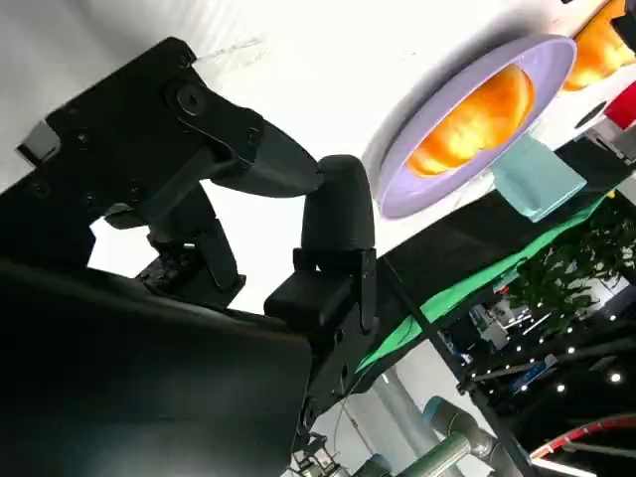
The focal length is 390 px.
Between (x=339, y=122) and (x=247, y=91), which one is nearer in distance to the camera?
(x=247, y=91)

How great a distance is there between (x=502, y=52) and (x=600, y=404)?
5.621 meters

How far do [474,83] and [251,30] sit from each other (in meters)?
0.154

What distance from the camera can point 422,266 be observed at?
94.3 cm

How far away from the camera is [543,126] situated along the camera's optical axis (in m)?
0.534

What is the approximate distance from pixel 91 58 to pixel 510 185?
482 millimetres

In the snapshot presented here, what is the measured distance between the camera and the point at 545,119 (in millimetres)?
506

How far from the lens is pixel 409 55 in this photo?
8.75 inches

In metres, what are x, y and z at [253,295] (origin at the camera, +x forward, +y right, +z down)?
(0.399, -0.066, 0.055)

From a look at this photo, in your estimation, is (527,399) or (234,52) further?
(527,399)

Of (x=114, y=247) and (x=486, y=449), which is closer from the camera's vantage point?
(x=114, y=247)

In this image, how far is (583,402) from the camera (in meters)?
4.554

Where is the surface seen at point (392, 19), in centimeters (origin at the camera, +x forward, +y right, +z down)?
(19.0, 3.6, -11.0)

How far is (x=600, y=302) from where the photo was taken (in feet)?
13.490

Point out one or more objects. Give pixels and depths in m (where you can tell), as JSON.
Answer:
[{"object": "mug", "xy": [537, 179], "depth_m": 0.475}, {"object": "plate", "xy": [417, 179]}]

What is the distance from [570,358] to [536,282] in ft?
4.562

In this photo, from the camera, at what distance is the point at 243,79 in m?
0.168

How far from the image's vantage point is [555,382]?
187.33 inches
